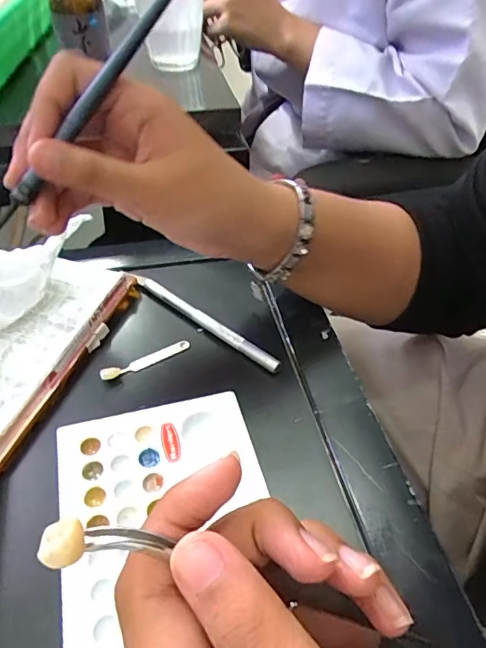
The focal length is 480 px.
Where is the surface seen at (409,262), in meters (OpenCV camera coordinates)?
(0.105, -0.039, 0.305)

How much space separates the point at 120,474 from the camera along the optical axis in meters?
0.224

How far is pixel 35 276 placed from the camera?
0.292 metres

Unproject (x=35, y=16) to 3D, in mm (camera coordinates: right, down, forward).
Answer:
(-223, -329, 513)

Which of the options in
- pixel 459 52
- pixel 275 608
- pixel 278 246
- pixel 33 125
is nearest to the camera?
pixel 275 608

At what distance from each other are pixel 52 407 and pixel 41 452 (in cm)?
2.5

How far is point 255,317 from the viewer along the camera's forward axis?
1.087 ft

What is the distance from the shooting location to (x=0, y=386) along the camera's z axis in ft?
0.837

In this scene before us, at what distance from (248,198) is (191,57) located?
0.300m

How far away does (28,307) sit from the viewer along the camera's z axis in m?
0.288

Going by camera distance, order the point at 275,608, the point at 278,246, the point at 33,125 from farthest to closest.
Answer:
the point at 278,246 > the point at 33,125 > the point at 275,608

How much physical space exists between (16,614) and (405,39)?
1.999 feet

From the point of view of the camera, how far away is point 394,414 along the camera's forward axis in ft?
1.231

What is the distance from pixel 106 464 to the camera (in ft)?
0.748

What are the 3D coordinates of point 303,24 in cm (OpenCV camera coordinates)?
(7.1, -35.3, 57.0)

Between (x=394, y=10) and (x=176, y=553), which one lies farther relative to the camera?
(x=394, y=10)

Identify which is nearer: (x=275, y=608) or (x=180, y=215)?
(x=275, y=608)

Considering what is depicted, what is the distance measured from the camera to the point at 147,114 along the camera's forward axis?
0.723 ft

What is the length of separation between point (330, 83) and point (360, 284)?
345 millimetres

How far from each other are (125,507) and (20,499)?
61mm

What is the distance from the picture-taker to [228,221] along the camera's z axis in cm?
23.7

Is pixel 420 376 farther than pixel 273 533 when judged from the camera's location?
Yes

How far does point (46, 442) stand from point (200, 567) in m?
0.173
